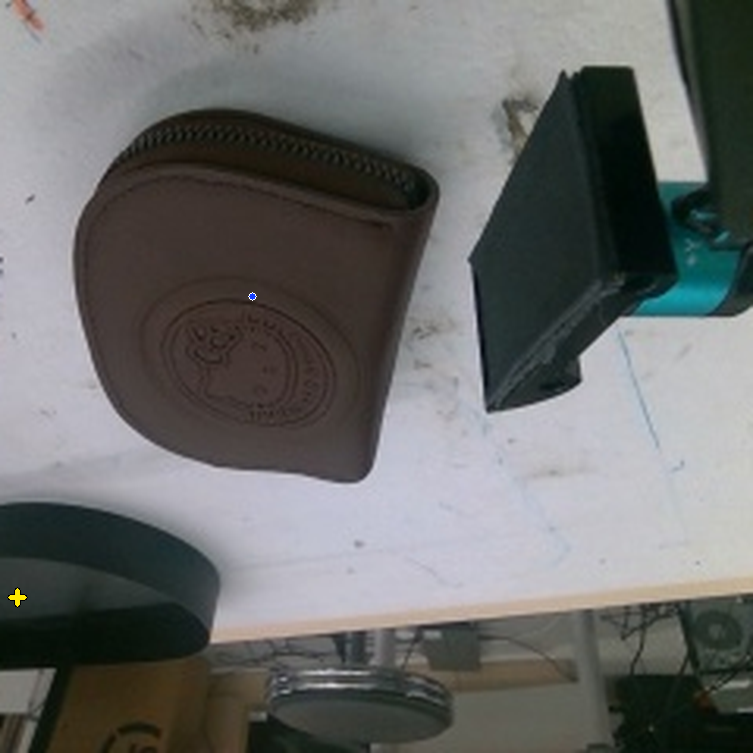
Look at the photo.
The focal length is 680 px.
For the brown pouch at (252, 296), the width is 8.4 cm.
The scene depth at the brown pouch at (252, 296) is 16.8 cm.
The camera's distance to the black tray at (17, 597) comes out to 46.5 cm.
